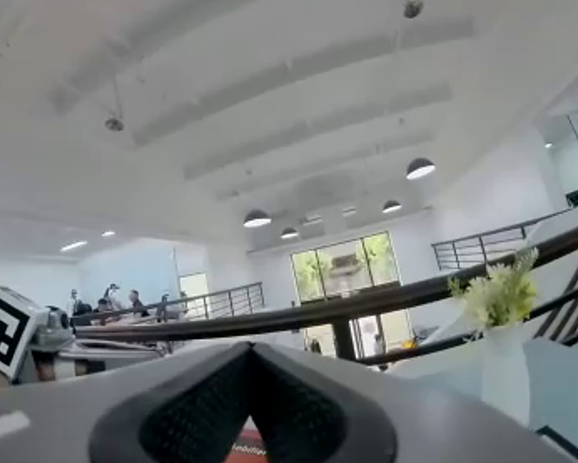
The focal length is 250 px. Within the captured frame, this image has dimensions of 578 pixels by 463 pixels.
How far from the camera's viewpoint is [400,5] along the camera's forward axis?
2.367 meters

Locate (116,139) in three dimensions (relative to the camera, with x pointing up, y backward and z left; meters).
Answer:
(1.449, -3.245, 2.683)

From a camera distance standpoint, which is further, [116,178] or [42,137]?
[116,178]

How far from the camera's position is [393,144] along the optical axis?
524.8 centimetres

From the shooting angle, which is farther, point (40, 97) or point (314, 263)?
point (314, 263)

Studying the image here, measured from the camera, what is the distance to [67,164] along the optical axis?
292.3cm

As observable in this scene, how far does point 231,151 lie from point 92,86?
269.1 cm

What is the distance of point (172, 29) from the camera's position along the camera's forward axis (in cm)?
197.8

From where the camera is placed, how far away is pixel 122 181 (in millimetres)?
3801

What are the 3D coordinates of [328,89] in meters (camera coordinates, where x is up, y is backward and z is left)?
(2.207, -3.636, -0.659)

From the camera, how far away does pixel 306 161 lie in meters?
5.399

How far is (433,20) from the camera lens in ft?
8.457

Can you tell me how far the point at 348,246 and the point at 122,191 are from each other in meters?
5.785

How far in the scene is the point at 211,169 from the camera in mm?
4677

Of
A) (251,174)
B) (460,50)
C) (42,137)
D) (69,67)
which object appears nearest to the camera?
(69,67)

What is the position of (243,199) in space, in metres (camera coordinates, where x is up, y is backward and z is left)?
(0.792, -6.143, 1.133)

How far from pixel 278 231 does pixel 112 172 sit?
14.653ft

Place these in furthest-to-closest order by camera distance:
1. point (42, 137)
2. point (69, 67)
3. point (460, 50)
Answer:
point (460, 50), point (42, 137), point (69, 67)

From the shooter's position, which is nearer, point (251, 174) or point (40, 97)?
point (40, 97)

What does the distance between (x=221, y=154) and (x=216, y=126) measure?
0.846m

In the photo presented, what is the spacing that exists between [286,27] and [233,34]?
635 millimetres

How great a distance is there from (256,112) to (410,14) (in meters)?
2.647

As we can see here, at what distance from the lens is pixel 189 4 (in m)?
1.808
